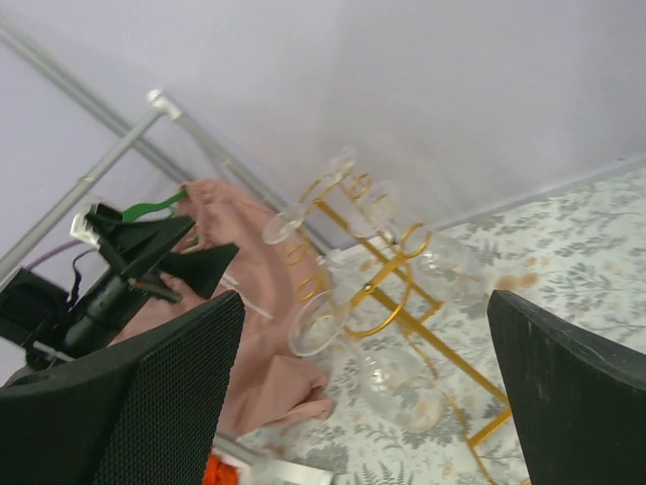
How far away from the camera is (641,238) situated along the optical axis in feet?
1.892

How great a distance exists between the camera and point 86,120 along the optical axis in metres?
0.969

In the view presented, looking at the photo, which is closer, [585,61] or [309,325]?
[309,325]

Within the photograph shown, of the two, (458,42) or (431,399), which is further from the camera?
(458,42)

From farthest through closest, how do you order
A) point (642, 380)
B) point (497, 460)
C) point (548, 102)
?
point (548, 102) → point (497, 460) → point (642, 380)

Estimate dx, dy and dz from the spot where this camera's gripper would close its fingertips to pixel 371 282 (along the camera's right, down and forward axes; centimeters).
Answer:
(2.9, 1.5, 23.6)

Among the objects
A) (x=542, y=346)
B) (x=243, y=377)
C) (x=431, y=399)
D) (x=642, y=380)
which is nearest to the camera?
(x=642, y=380)

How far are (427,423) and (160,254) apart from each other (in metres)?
0.330

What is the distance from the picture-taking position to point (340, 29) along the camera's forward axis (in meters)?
0.684

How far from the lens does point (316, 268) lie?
41.46 inches

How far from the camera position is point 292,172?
37.66 inches

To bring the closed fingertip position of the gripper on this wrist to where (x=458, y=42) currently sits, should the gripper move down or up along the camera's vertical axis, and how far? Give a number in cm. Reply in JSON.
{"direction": "up", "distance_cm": 32.0}

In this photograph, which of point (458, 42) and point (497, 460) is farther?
point (458, 42)

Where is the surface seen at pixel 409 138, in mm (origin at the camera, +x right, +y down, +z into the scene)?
(160, -191, 796)

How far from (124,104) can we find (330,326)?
2.606 ft

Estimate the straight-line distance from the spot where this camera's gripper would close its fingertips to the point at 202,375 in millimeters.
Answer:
58

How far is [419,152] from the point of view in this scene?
2.659 ft

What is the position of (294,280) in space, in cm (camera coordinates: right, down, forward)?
(-6.2, 8.5, 98.8)

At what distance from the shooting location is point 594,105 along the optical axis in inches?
25.08

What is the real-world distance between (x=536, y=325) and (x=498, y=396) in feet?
1.450

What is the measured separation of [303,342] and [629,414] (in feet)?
1.123

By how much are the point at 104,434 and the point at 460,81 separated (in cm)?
71.9

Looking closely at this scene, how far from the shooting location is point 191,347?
0.110 meters

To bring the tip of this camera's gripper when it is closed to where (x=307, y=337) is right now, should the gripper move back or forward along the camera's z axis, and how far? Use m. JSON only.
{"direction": "forward", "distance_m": 0.248}

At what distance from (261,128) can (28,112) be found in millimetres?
446

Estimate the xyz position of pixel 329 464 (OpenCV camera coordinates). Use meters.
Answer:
(0.012, 0.373, 0.728)

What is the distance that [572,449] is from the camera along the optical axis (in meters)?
0.085
